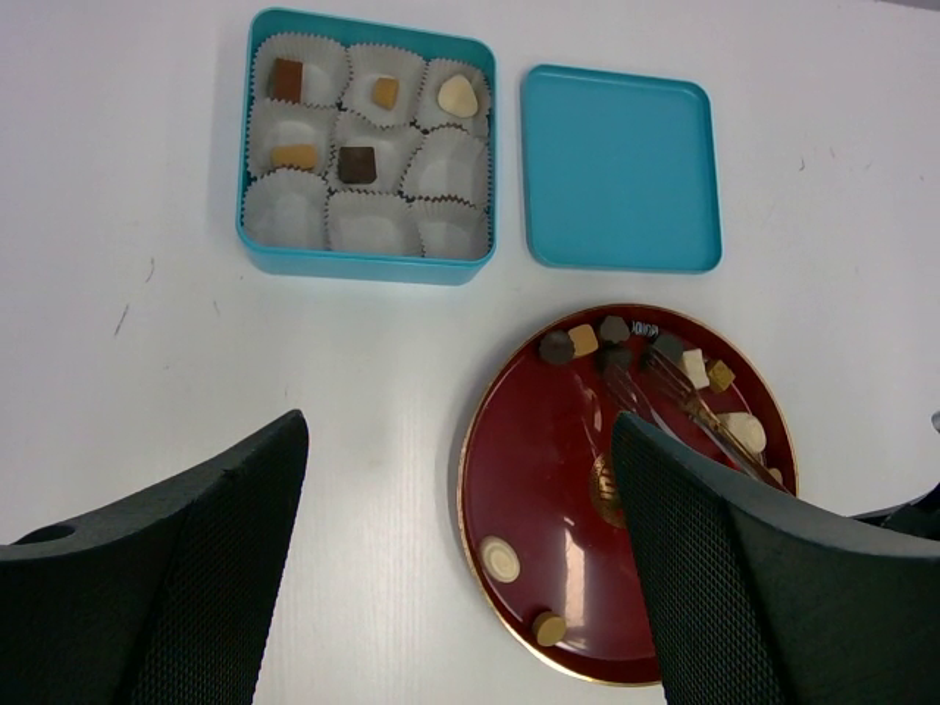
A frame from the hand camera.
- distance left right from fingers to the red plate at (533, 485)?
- 5.5 centimeters to the right
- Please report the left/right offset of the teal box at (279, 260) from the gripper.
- 13.1 centimeters to the left
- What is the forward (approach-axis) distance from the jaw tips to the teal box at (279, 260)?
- about 23.3 centimeters
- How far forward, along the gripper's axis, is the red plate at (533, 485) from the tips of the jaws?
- about 13.4 centimeters
